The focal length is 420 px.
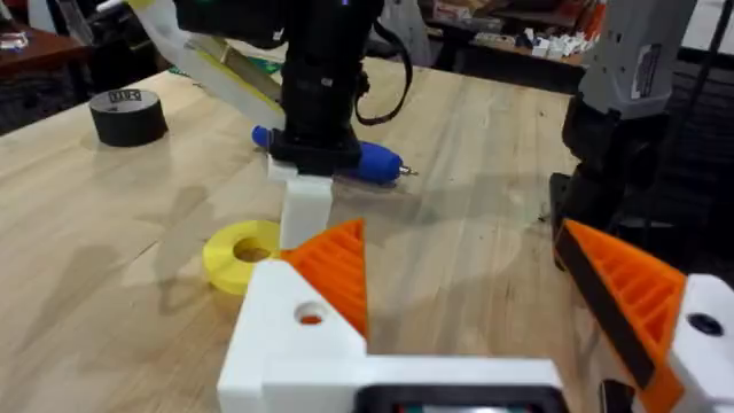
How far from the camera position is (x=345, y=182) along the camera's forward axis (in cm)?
53.0

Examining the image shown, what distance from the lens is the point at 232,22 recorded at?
0.860 ft

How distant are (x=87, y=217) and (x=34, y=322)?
5.37 inches

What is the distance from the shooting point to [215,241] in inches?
15.63

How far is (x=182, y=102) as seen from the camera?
2.249ft

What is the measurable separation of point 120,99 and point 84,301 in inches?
13.49

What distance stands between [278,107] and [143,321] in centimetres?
20.2

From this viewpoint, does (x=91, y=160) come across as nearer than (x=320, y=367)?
No

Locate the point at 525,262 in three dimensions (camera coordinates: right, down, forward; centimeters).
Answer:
(17.0, 5.4, 43.7)

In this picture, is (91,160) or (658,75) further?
(91,160)

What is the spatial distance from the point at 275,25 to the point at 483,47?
1.447 metres

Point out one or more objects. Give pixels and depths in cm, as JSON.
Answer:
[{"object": "black tape roll", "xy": [127, 115], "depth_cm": 53.7}]

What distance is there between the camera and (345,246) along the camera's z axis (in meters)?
0.170

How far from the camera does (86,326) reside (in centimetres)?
32.7

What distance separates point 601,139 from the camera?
38.6 cm

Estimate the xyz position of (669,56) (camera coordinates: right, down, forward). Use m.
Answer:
(0.256, -0.129, 0.350)

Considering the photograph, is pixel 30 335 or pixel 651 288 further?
pixel 30 335

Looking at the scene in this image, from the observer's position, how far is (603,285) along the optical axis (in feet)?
0.605
